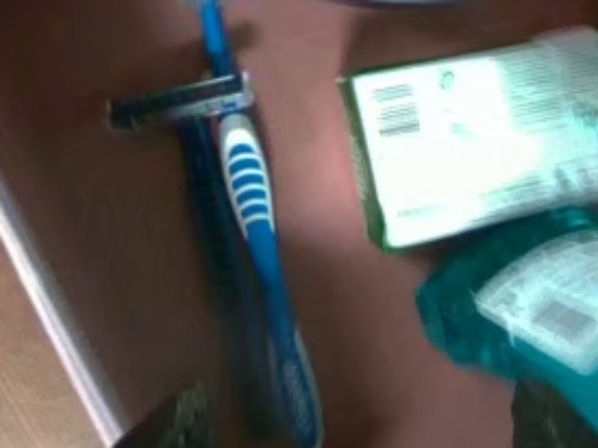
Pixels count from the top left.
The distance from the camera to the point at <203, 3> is 21.8 centimeters.
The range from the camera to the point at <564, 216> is 22.0 centimeters.
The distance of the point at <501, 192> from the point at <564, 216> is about 2.1 centimeters.
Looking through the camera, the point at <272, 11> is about 22.3 centimeters away.
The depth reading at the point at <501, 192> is 22.5 centimeters.
